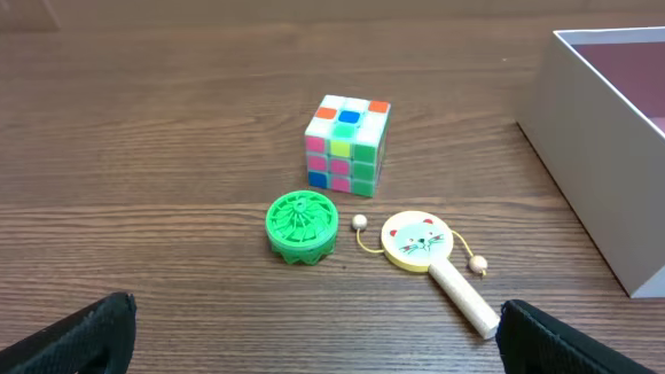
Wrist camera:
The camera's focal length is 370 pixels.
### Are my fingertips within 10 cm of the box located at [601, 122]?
Nope

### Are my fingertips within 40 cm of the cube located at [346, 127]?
Yep

